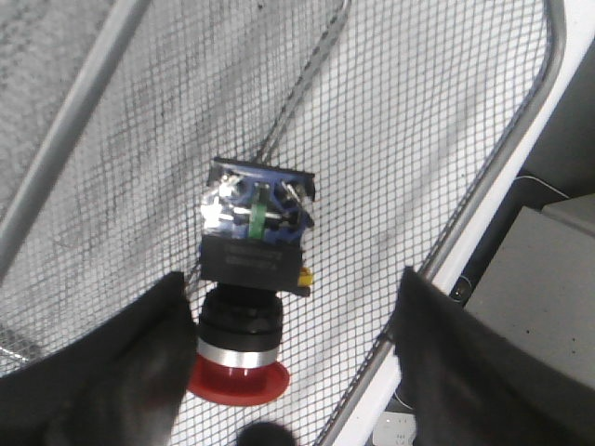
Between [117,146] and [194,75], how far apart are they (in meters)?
0.06

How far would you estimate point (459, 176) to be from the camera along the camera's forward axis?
263mm

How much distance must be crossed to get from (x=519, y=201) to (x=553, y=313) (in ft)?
0.87

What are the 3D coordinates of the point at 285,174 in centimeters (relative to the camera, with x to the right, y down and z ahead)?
(-0.4, -0.9, 14.2)

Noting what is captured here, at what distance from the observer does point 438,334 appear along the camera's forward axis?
93 millimetres

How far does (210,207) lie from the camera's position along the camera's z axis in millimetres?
142

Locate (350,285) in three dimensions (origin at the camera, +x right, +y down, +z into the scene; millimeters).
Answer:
(30, 49, 266)

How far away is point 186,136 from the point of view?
0.26 metres

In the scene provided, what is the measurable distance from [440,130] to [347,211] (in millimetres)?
70

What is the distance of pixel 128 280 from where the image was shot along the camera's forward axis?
0.27 meters

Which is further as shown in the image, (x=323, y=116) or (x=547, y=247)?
(x=547, y=247)

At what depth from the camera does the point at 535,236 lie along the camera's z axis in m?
0.82

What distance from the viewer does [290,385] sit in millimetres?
271

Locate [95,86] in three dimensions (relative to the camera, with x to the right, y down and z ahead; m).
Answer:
(-0.046, -0.026, 0.104)

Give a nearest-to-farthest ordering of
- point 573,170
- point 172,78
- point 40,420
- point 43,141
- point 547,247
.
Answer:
point 40,420 < point 43,141 < point 172,78 < point 547,247 < point 573,170

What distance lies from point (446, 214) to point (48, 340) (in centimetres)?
24.2

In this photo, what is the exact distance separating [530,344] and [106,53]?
791 millimetres

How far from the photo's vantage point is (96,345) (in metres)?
0.08

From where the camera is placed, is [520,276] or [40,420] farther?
[520,276]

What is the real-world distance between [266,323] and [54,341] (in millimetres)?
182

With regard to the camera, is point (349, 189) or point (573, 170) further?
point (573, 170)

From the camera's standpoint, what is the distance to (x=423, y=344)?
10.0 centimetres

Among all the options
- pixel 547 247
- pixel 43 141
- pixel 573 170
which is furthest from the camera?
pixel 573 170
